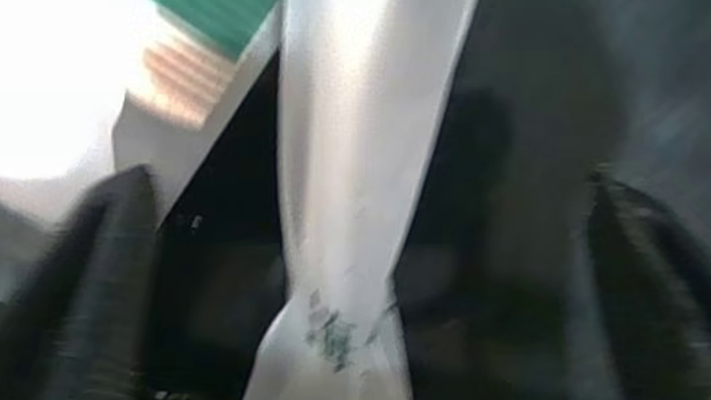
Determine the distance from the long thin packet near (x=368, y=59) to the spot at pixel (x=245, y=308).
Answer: 0.056 metres
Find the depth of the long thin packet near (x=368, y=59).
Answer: 0.144 metres
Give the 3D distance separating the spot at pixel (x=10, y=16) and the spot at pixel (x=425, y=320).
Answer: 0.094 metres
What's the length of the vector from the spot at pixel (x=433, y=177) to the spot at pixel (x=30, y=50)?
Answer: 0.076 metres
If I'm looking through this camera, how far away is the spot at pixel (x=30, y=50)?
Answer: 0.131 metres
